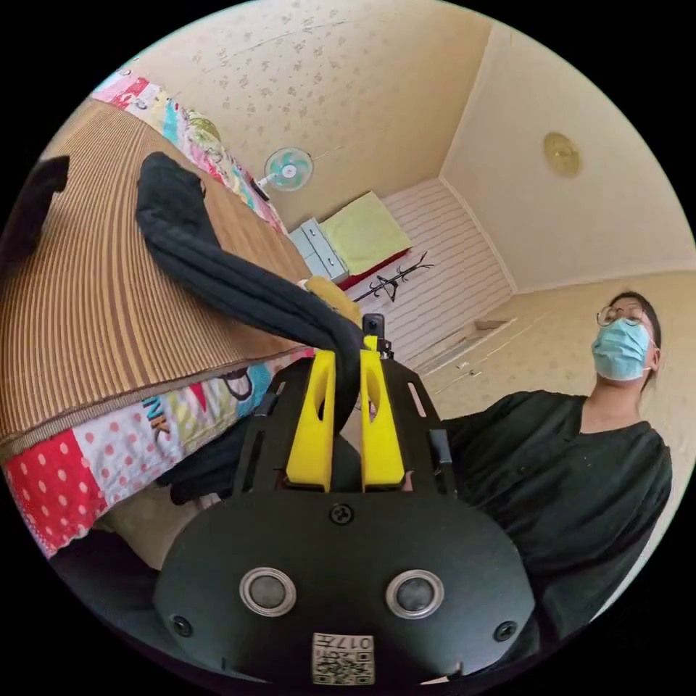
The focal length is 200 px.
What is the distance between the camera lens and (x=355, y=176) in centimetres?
164.2

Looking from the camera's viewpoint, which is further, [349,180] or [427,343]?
[427,343]

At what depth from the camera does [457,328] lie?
2596mm

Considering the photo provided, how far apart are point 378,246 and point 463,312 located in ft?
4.806

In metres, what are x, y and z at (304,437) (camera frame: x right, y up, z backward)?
(-0.017, -0.031, -0.073)

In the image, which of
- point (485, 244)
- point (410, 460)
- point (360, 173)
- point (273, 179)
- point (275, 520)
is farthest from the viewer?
point (485, 244)

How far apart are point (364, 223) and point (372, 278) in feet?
2.208

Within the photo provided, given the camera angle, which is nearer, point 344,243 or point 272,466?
point 272,466

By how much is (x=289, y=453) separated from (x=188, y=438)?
20.6cm

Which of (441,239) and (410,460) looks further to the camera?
(441,239)

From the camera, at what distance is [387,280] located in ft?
7.897

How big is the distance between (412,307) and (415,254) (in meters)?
0.704

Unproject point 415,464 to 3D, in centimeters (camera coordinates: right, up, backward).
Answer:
(2.3, -3.8, -6.4)

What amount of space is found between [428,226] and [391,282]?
3.168ft

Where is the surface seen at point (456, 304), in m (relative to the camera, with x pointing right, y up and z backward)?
(1.452, 0.701, -2.530)

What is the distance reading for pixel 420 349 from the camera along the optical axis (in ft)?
8.787

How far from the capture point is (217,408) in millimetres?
231

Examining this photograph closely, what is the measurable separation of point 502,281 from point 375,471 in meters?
3.436

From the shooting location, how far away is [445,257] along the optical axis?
2.381 meters

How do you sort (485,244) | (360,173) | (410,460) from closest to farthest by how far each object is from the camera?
1. (410,460)
2. (360,173)
3. (485,244)

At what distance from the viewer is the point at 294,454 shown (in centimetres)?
6.7

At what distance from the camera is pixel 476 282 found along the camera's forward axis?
96.39 inches

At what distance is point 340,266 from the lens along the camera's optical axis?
82.36 inches
